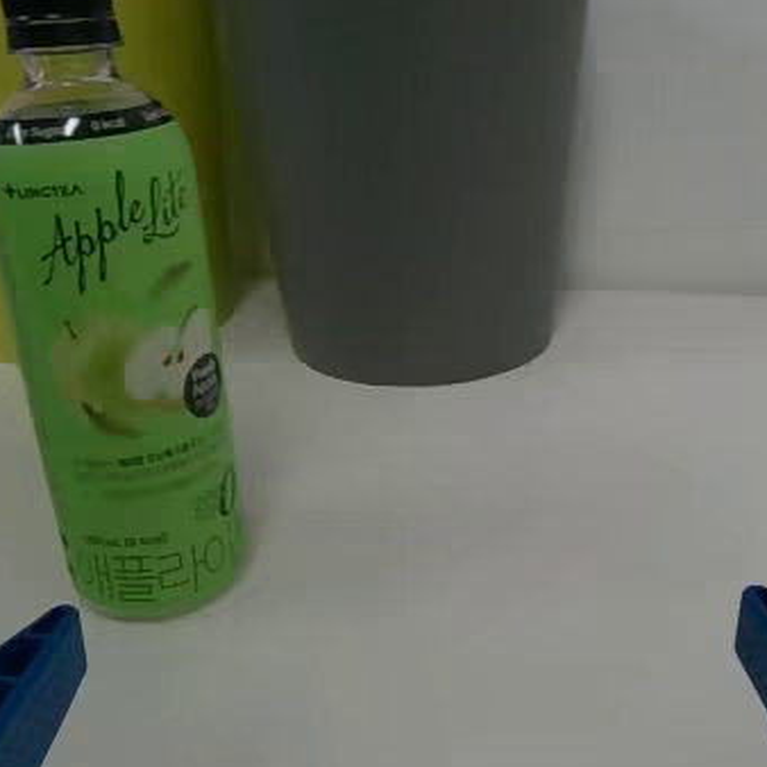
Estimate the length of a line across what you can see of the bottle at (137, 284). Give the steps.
Physical size ≈ 5.8 cm
Opposite edges: (10, 304), (207, 274)
Apparent size = √((207 - 10)² + (304 - 274)²) = 199 px
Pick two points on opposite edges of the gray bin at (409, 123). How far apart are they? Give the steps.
Physical size ≈ 16.0 cm
Opposite edges: (258, 150), (571, 142)
Apparent size = √((571 - 258)² + (150 - 142)²) = 313 px
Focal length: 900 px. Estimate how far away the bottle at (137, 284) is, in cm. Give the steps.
Distance from the camera = focal length · physical size / apparent size = 900 · 5.8 / 199 = 26.2 cm
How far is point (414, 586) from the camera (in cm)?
31.9
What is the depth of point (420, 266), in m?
0.44
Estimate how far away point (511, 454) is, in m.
0.41
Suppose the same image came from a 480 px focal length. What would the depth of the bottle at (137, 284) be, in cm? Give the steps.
Distance from the camera = focal length · physical size / apparent size = 480 · 5.8 / 199 = 14.0 cm
